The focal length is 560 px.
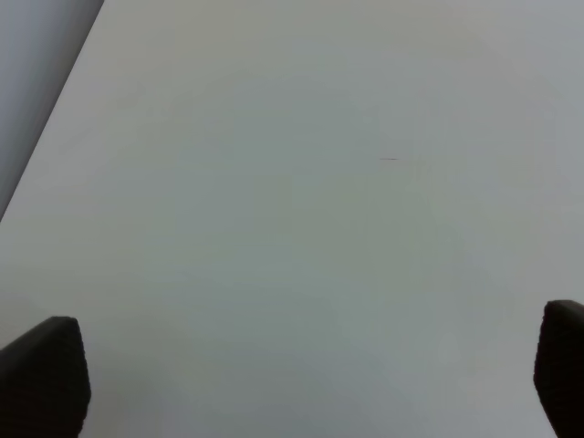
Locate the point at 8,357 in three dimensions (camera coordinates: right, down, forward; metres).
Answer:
(-0.050, 0.024, 0.098)

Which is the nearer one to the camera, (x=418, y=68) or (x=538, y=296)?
(x=538, y=296)

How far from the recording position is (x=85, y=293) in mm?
398

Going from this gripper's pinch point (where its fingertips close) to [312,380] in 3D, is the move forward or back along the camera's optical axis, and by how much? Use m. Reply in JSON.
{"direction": "forward", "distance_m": 0.239}

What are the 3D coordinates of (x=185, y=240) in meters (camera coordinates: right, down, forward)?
(-0.082, 0.015, 0.419)

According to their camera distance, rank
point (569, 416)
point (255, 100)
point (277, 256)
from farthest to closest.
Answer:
point (255, 100) → point (277, 256) → point (569, 416)

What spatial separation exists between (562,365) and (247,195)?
345mm

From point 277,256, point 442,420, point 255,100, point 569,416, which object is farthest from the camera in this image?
point 255,100

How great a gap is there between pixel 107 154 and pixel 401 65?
272 mm

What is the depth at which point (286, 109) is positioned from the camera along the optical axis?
1.599 feet

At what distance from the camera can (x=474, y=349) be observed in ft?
1.207

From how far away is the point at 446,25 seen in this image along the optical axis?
1.764 feet

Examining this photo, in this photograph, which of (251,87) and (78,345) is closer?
(78,345)

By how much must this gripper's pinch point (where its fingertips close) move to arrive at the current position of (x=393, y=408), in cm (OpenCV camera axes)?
(5.8, 8.9, 22.9)

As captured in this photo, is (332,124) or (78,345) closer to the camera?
(78,345)

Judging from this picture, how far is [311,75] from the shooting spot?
0.509 metres

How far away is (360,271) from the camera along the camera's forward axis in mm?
400

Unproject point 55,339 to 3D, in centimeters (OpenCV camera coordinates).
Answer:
(-4.5, 2.3, 10.7)

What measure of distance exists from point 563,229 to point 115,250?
13.08 inches

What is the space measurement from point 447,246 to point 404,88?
16.3 cm

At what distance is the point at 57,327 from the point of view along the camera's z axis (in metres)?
0.110

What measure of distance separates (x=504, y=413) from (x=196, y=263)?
228 millimetres

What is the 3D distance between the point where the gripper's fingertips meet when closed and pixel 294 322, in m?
0.264

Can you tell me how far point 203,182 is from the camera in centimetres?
44.7

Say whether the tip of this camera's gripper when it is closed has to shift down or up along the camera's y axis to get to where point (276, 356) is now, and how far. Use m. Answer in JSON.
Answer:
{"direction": "down", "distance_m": 0.062}

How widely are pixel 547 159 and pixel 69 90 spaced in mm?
414

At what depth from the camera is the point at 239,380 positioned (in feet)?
1.184
